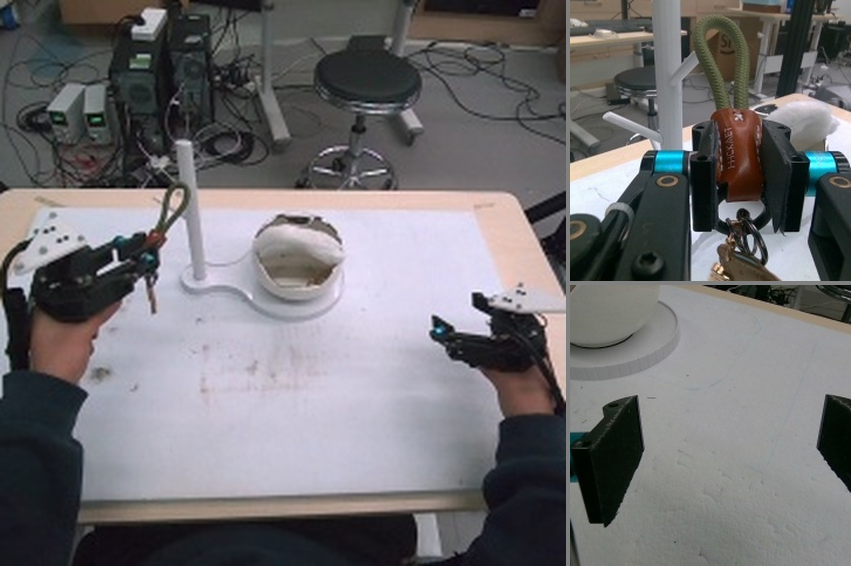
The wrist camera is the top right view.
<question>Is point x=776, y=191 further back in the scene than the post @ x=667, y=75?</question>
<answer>no</answer>
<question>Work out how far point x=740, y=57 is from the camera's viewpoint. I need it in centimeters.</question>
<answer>Estimated at 13.9 cm.</answer>
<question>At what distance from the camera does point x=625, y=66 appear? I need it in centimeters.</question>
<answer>Depth: 183.7 cm.</answer>
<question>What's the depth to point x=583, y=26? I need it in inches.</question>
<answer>I'd estimate 52.7 in.</answer>
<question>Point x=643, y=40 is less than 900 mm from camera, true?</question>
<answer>no</answer>
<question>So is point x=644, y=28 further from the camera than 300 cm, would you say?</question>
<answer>no</answer>
